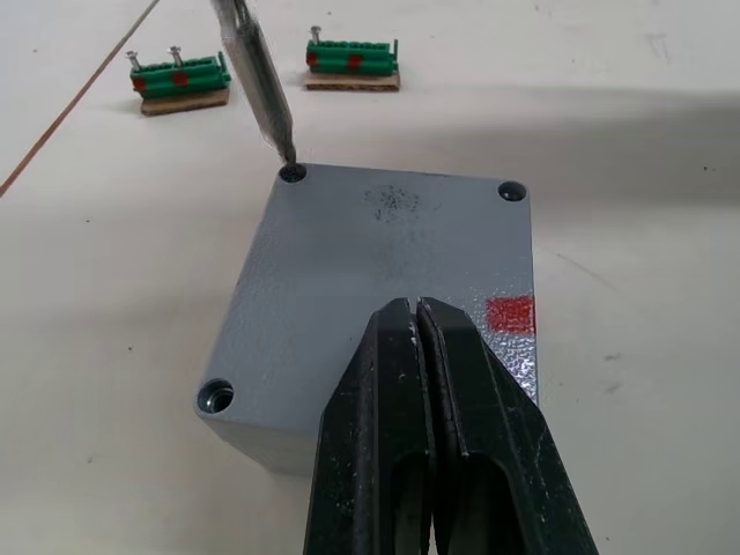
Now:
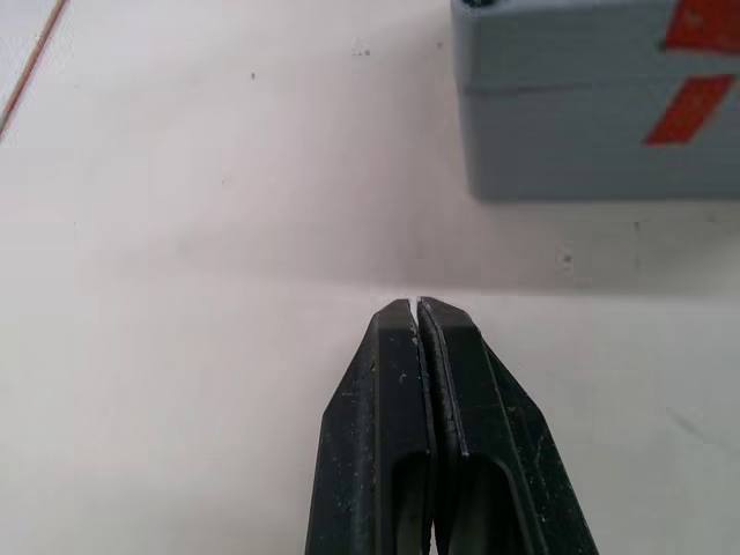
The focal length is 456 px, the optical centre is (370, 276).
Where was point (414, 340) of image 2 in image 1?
on the gripper
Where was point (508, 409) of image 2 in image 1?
on the gripper
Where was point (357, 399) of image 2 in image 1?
on the gripper
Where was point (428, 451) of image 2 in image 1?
on the gripper
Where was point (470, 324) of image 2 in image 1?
on the gripper
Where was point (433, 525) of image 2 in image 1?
on the gripper
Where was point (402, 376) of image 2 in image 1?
on the gripper
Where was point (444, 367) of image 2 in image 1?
on the gripper
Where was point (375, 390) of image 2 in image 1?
on the gripper
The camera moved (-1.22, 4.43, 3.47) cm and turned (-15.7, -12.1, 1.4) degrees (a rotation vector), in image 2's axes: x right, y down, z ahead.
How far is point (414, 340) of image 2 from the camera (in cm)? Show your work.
In image 1: it moves with the camera, so can't triangulate
Depth ≈ 7.8 cm
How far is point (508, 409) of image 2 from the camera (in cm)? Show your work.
In image 1: it moves with the camera, so can't triangulate
Depth ≈ 6.5 cm
